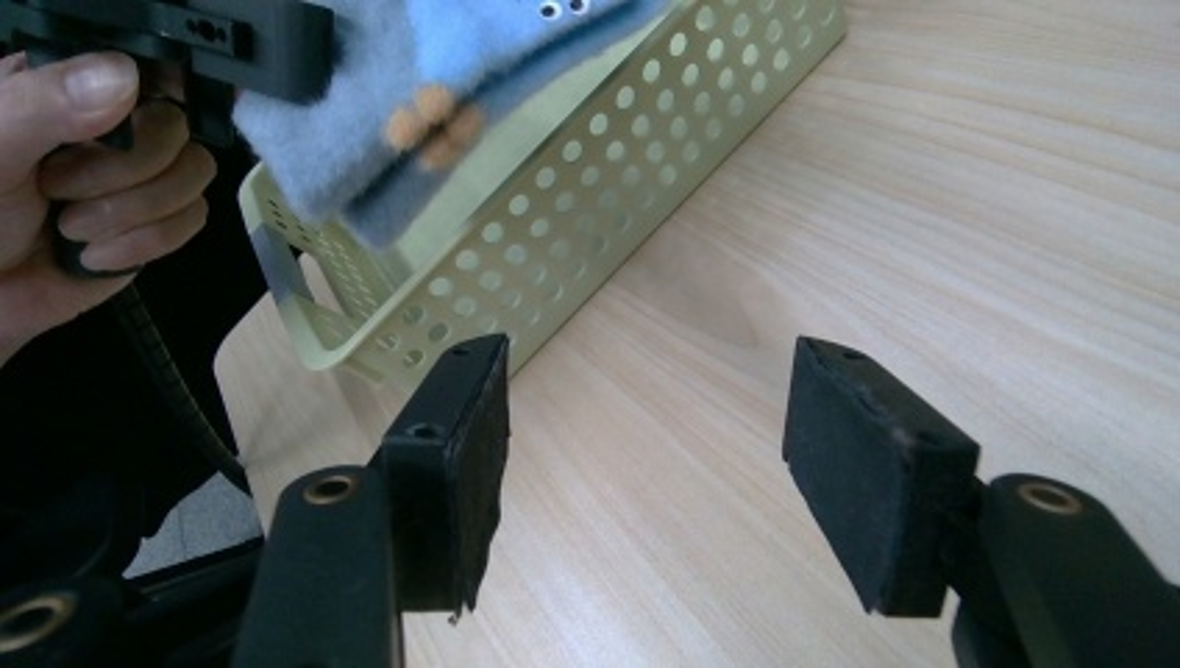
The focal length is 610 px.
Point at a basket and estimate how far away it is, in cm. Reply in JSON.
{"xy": [605, 151], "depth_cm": 24.7}
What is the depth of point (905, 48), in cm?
27.1
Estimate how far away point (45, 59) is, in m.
0.172
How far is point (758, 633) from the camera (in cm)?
18.9
